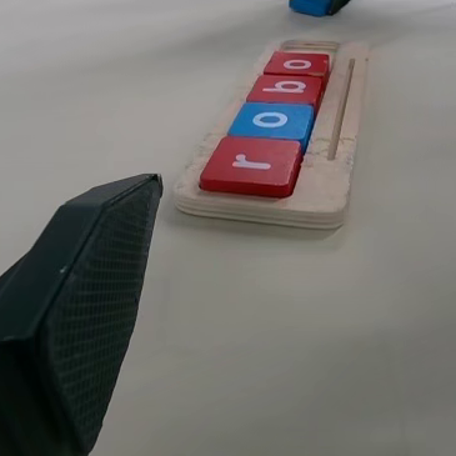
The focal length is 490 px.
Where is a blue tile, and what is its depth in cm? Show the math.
Pixel: (259, 120)
Edge pixels: (237, 114), (312, 128)
Size in pixels = sqrt((312 - 237)**2 + (128 - 114)**2) = 76 px
Real size ~ 3.1 cm
Distance from the camera = focal length * real size / size in pixels = 490 * 3.1 / 76 = 20.0 cm
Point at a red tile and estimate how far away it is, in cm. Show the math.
Pixel: (245, 166)
Edge pixels: (207, 163), (297, 169)
Size in pixels = sqrt((297 - 207)**2 + (169 - 163)**2) = 90 px
Real size ~ 3.0 cm
Distance from the camera = focal length * real size / size in pixels = 490 * 3.0 / 90 = 16.3 cm
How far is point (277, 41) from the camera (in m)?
0.287
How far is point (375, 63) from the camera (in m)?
0.272
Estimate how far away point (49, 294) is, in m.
0.059
